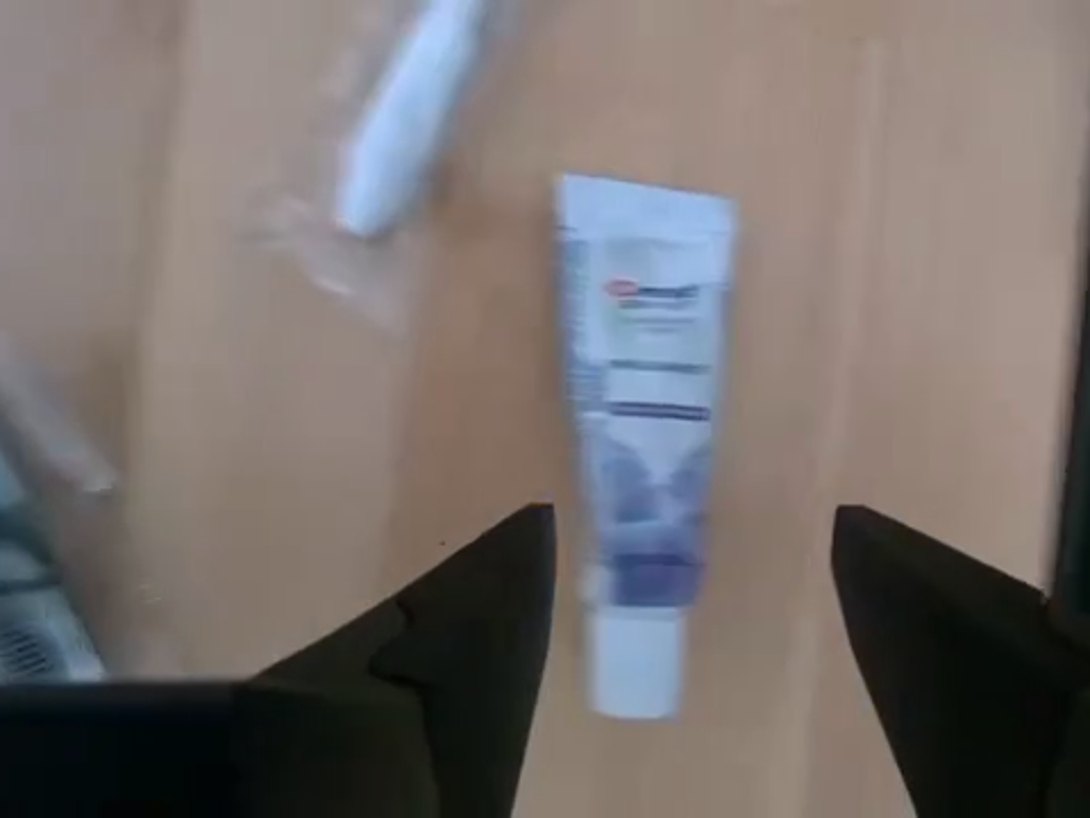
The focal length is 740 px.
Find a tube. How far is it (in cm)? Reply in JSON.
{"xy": [643, 235], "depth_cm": 14.7}
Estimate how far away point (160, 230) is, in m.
0.132
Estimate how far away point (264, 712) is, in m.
0.039
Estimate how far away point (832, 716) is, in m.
0.165
